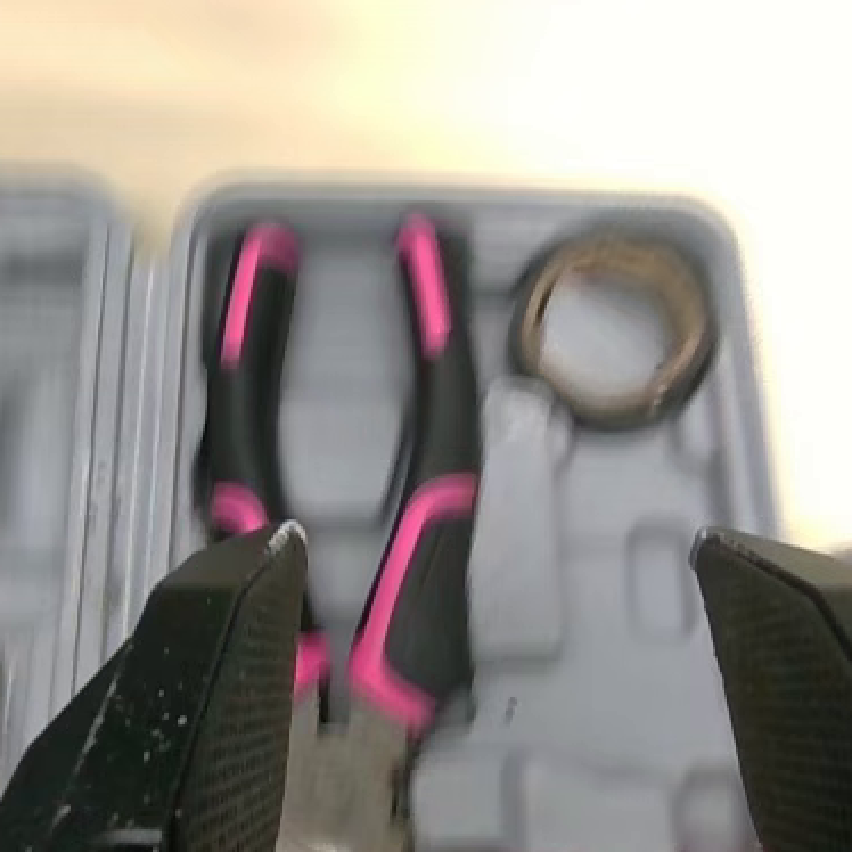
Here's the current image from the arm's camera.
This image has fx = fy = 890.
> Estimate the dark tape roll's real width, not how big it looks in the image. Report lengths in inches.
I'd estimate 1.7 inches.
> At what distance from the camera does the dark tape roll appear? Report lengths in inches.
The depth is 7.6 inches.
